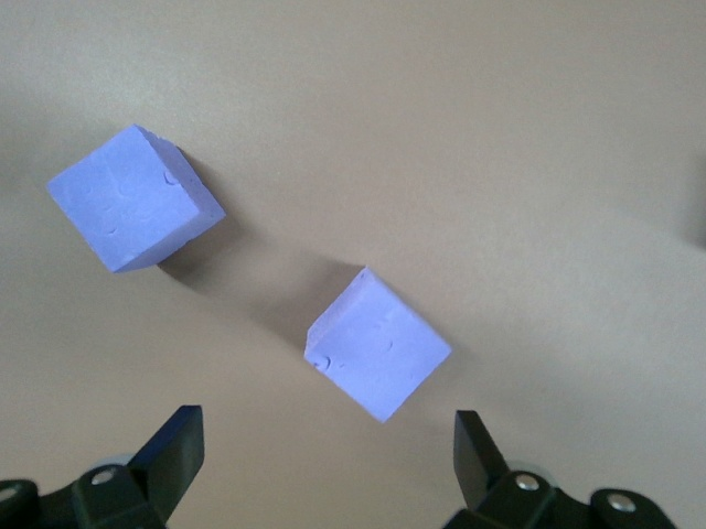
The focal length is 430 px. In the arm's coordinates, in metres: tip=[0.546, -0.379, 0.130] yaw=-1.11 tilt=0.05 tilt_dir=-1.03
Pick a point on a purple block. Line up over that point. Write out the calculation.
Purple block: at (134, 197)
Going straight down, the gripper lands at: (331, 367)
Error right in the image ≈ -0.102 m
Error up in the image ≈ 0.098 m
Image right, in the arm's axes = (cos(yaw), sin(yaw)) = (cos(-1.11), sin(-1.11)) = (0.445, -0.896)
Image up, in the arm's axes = (-sin(yaw), cos(yaw)) = (0.896, 0.445)
Move = error right × image right + error up × image up = -0.102 × (0.445, -0.896) + 0.098 × (0.896, 0.445) = (0.042, 0.135) m
New position = tip + move = (0.546, -0.379) + (0.042, 0.135) = (0.588, -0.244) m
Distance to move = √(0.042² + 0.135²) = 0.141 m
Lined up already (within 0.02 m)? 0.141 ≥ 0.02, so no
